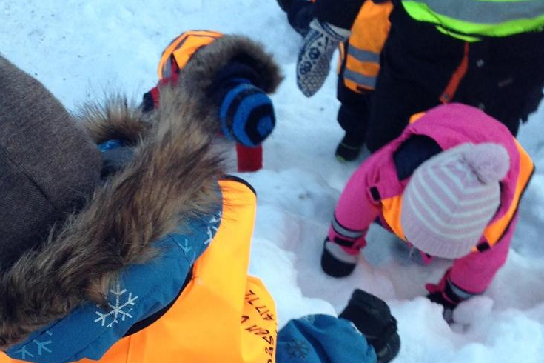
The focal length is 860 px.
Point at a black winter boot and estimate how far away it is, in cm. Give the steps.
Pixel: (374, 325)
Opposite edges: (354, 290), (393, 358)
Apparent span = sqrt((393 - 354)^2 + (358 - 290)^2) = 78 px
Physical span ≈ 10.7 cm
Distance from the camera = focal length * physical span / apparent span = 860 * 10.7 / 78 = 118.0 cm
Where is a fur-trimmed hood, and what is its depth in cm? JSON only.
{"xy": [100, 227], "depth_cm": 70.8}
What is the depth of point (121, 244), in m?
0.716
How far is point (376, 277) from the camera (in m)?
1.495
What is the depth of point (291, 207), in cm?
159.1
